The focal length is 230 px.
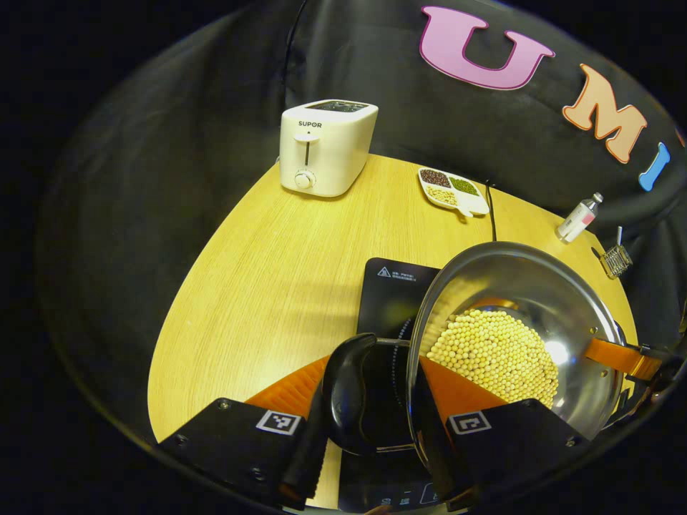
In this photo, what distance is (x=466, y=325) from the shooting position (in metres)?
0.164

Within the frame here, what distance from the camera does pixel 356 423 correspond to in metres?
0.071

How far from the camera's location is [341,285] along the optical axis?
0.255 m

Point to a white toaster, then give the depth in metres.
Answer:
(325,146), 0.270 metres

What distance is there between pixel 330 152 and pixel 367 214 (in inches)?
4.62

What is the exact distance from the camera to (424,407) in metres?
0.072

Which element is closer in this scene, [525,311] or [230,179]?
[525,311]

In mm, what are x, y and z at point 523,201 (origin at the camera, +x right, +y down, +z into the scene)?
(480, -181, 463)

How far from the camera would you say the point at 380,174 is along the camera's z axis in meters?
0.416

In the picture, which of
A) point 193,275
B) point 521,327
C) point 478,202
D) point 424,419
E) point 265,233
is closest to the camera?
point 424,419

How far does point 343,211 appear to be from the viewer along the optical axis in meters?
0.334

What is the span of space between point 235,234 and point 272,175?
0.165 metres

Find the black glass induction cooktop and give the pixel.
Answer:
(391, 286)

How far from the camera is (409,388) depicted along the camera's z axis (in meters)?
0.088

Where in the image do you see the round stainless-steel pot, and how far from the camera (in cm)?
[525, 314], 16.9 cm

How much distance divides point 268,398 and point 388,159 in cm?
52.7

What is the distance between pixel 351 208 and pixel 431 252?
0.460 ft

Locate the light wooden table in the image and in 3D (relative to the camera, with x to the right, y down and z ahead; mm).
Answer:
[276, 265], at (-80, 10, 263)

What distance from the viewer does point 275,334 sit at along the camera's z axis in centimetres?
21.0

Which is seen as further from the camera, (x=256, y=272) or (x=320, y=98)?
(x=320, y=98)

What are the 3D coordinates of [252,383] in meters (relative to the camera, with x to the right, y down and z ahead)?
(-0.091, 0.132, 0.173)
